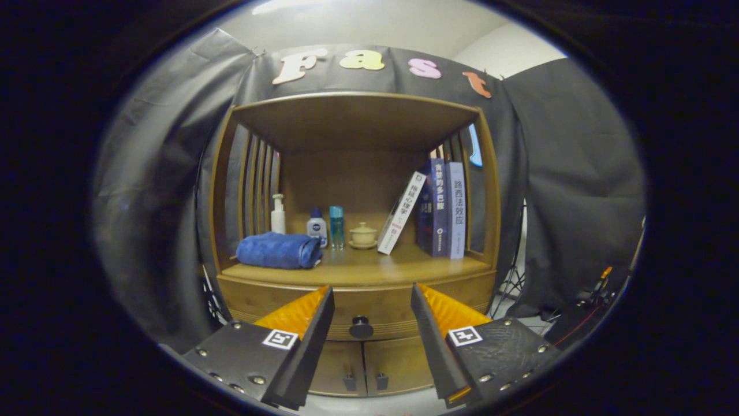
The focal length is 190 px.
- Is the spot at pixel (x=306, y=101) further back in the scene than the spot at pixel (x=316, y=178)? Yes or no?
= no
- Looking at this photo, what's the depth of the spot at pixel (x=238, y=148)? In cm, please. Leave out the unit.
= 60
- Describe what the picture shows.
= A two-jawed gripper faces a wooden cabinet whose open shelf holds a blue cloth, some bottles, a pale lidded cup and several books, with colorful letters on the dark backdrop above.
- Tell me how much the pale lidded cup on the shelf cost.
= Can't tell from the photo.
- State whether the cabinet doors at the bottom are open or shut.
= The cabinet doors are shut.
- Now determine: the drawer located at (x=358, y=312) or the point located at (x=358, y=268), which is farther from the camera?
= point located at (x=358, y=268)
